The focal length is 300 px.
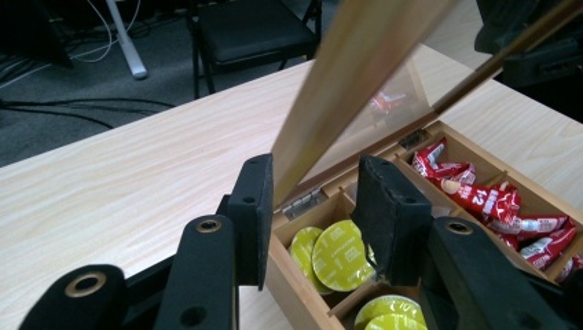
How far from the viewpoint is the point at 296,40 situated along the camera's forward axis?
1.03 meters

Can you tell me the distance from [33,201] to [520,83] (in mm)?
459

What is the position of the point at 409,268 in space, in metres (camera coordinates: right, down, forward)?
(0.031, 0.027, 0.079)

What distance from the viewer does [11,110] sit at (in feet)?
4.37

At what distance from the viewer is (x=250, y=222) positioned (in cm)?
7.5

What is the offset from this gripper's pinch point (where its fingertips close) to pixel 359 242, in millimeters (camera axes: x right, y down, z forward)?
(40, 49, 103)

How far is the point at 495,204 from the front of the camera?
0.744 feet

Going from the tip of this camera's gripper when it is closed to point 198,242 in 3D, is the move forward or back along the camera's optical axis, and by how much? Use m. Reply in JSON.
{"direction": "back", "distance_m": 0.049}

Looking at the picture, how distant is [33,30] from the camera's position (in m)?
1.26

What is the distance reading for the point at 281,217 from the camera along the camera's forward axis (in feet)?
0.74

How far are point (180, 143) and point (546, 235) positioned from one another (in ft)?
1.25

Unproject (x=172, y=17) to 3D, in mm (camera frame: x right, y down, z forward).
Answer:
(-794, -988, 1978)

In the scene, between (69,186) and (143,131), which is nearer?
(69,186)

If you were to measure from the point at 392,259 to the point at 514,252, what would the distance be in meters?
0.20

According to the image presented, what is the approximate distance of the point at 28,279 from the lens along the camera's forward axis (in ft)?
0.85

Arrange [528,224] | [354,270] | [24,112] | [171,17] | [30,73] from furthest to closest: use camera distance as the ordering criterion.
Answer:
[171,17]
[30,73]
[24,112]
[528,224]
[354,270]

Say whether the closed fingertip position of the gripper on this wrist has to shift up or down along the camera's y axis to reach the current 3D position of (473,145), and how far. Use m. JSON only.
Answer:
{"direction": "up", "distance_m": 0.027}

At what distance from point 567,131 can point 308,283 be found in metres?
0.46

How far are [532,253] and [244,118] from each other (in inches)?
13.37

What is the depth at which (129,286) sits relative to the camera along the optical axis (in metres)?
0.06

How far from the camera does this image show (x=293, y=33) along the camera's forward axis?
104.1 centimetres

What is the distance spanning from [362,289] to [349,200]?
7.0 centimetres

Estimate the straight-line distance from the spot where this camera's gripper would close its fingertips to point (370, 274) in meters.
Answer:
0.12

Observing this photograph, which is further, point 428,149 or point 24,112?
point 24,112

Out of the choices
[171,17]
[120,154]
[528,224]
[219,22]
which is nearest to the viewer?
[528,224]

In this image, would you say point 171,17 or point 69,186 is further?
point 171,17

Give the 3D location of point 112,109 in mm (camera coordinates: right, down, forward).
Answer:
(-833, -260, 1377)
